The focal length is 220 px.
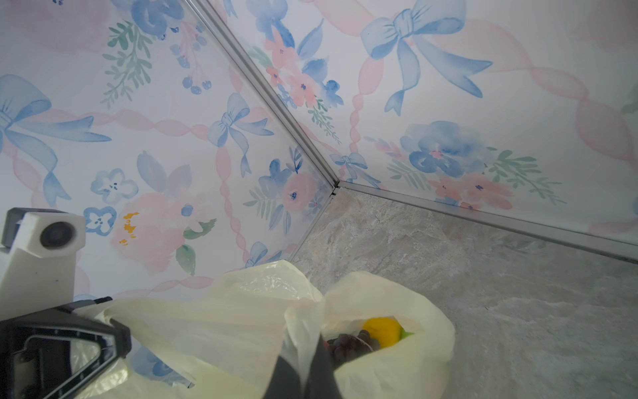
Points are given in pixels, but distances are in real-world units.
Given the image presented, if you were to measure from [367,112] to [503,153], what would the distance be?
0.785 feet

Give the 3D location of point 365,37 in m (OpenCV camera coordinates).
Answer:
(0.099, -0.237, 0.349)

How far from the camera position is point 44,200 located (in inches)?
16.44

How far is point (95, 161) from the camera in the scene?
452 mm

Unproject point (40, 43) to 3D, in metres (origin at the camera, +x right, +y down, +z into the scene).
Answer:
(-0.450, -0.254, 0.385)

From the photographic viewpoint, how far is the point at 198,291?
0.63 m

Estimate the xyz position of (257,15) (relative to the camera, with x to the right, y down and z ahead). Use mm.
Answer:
(-89, -346, 447)

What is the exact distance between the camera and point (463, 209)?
49.7 cm

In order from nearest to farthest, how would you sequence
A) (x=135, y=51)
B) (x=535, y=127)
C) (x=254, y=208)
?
(x=535, y=127)
(x=135, y=51)
(x=254, y=208)

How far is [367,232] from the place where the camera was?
0.60 metres

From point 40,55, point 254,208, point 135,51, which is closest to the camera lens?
point 40,55

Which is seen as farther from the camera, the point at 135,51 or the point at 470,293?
the point at 135,51

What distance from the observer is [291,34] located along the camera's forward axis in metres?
0.43

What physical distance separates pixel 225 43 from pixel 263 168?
1.005 ft

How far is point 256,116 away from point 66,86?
37.8 cm

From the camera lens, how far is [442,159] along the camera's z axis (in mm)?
438

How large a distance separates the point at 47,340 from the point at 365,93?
0.50 metres

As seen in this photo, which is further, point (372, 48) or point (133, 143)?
point (133, 143)

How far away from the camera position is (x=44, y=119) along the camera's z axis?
400 millimetres

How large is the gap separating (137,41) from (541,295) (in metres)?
0.84

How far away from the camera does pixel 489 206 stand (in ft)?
1.48

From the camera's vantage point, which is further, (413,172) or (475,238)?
(413,172)

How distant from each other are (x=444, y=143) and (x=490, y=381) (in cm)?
35.4
